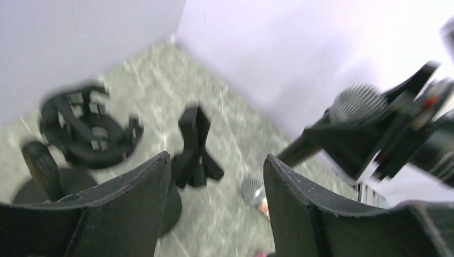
Q: does the tool need to go right to center on the curved holder seen at (x=92, y=151)
Yes or no?
A: no
Q: Find: distance between gripper tips and the clip stand seen at (x=194, y=166).
A: about 3 inches
Q: If we only count the gripper's forward direction, how far is the curved holder seen at (x=92, y=151) from the fingertips?
A: about 2 inches
